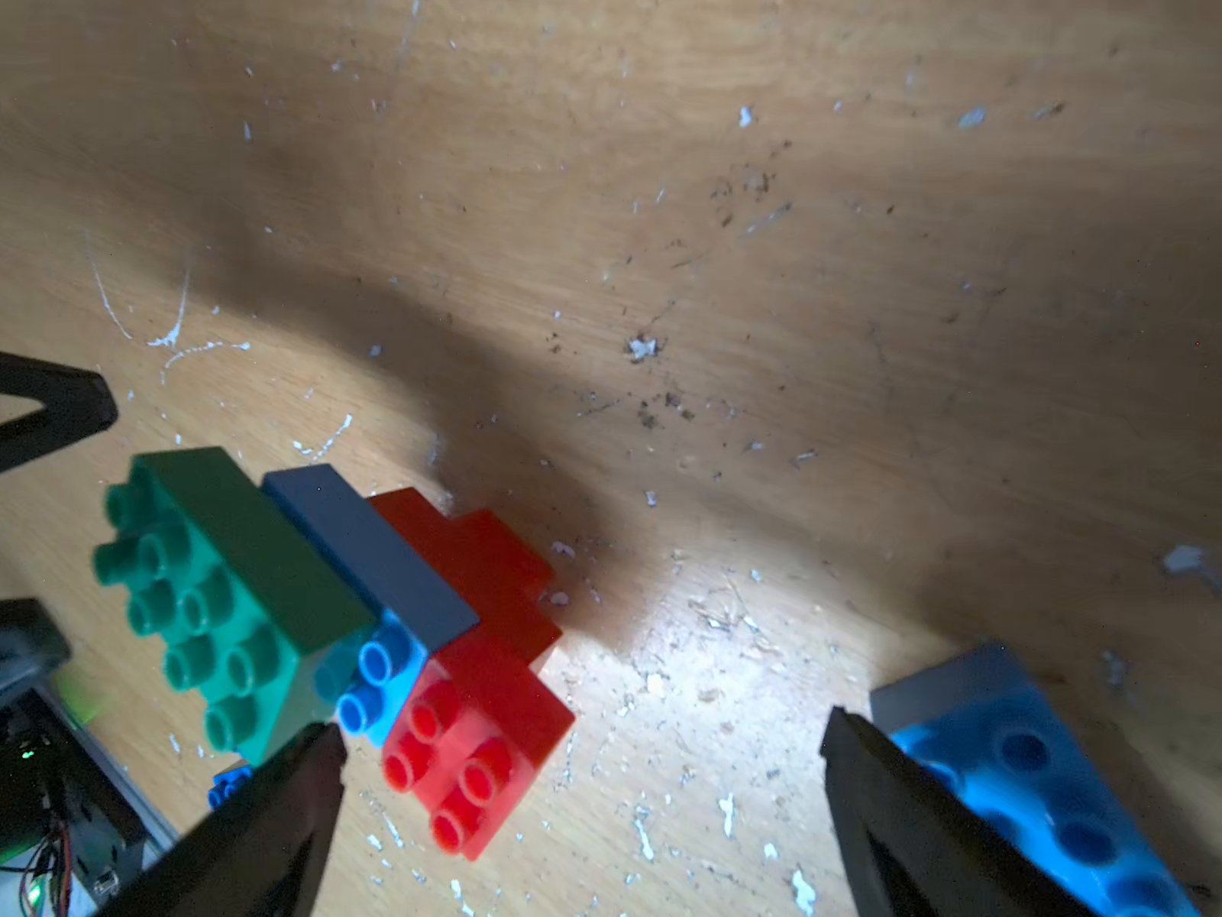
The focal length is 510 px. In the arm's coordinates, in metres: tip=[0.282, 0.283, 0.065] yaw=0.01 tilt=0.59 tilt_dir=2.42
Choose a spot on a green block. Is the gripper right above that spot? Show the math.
Green block: at (321, 604)
Spot straight below the gripper: (659, 633)
Gap right in the image ≈ -0.050 m
Gap up in the image ≈ 0.021 m
Image right, in the arm's axes = (cos(yaw), sin(yaw)) = (cos(0.01), sin(0.01)) = (1.000, 0.010)
Image up, in the arm's axes = (-sin(yaw), cos(yaw)) = (-0.010, 1.000)
Move = gap right · image right + gap up · image up = -0.050 · (1.000, 0.010) + 0.021 · (-0.010, 1.000) = (-0.050, 0.021) m
New position = tip + move = (0.282, 0.283) + (-0.050, 0.021) = (0.232, 0.304) m
Length of the move = √((-0.050)² + 0.021²) = 0.054 m
Lined up (within 0.02 m)? 0.054 ≥ 0.02, so no
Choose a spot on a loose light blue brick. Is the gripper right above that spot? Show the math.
Loose light blue brick: at (1018, 763)
Spot straight below the gripper: (659, 633)
Gap right in the image ≈ 0.074 m
Gap up in the image ≈ -0.001 m
Image right, in the arm's axes = (cos(yaw), sin(yaw)) = (cos(0.01), sin(0.01)) = (1.000, 0.010)
Image up, in the arm's axes = (-sin(yaw), cos(yaw)) = (-0.010, 1.000)
Move = gap right · image right + gap up · image up = 0.074 · (1.000, 0.010) + (-0.001) · (-0.010, 1.000) = (0.074, 0.000) m
New position = tip + move = (0.282, 0.283) + (0.074, 0.000) = (0.356, 0.283) m
Length of the move = √(0.074² + 0.000²) = 0.074 m
Lined up (within 0.02 m)? 0.074 ≥ 0.02, so no
